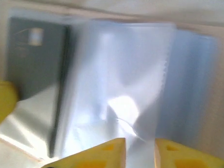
Using the camera on the wrist, should the hand be nudged up or down to point right at the sleeves near x=130, y=68? Reply in plain English.
In the picture, up.

Give the depth of the sleeves near x=130, y=68 relative to the camera. Reply in plain English.
That's 110 mm.

